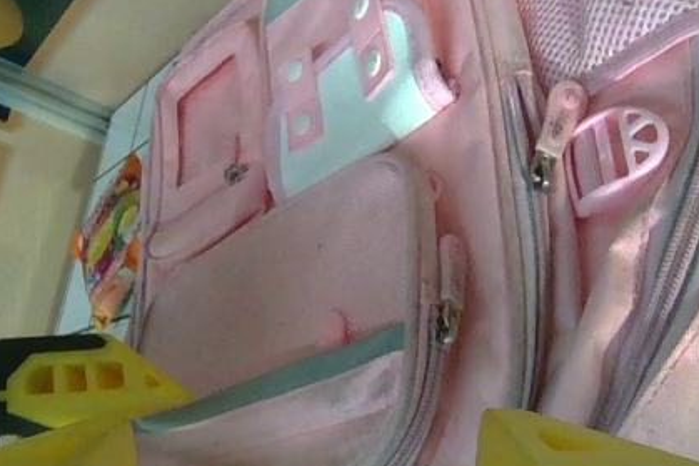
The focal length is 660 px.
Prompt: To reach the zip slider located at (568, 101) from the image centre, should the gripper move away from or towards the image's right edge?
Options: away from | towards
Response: towards

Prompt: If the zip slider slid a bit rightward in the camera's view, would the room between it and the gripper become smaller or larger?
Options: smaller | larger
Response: larger

